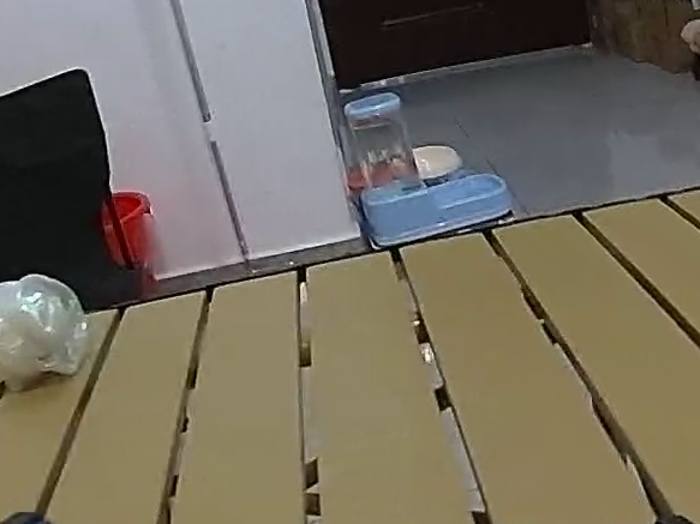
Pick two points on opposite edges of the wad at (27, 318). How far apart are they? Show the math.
Real size ≈ 5.6 cm
Endpoints: (18, 280), (41, 379)
Size in pixels = sqrt((41 - 18)^2 + (379 - 280)^2) = 102 px
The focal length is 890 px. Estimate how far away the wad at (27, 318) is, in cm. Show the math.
Distance from the camera = focal length * real size / size in pixels = 890 * 5.6 / 102 = 48.9 cm
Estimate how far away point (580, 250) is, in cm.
50.1
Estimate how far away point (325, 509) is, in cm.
32.9
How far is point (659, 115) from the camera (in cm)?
267.6
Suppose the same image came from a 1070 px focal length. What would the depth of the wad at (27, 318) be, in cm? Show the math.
Distance from the camera = focal length * real size / size in pixels = 1070 * 5.6 / 102 = 58.7 cm
